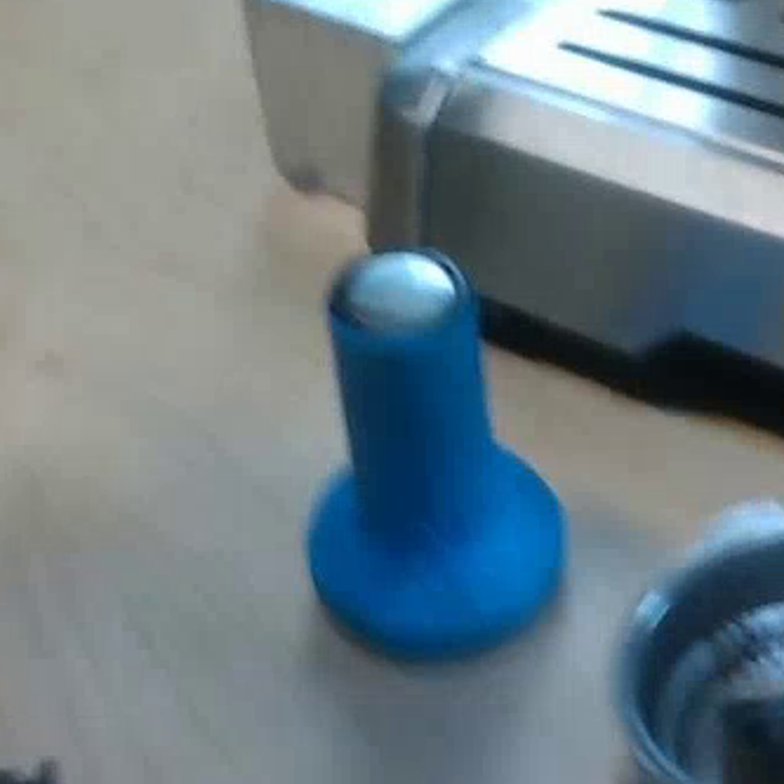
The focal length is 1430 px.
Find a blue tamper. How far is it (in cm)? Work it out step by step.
Location: (436, 537)
Opposite edges: (435, 253), (435, 655)
Apparent span = 655 − 253 = 402 px
Real span ≈ 7.5 cm
Depth = focal length × real span / apparent span = 1430 × 7.5 / 402 = 26.7 cm
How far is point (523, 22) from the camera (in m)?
0.319
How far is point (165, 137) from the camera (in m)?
0.414
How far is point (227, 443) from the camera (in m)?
0.324
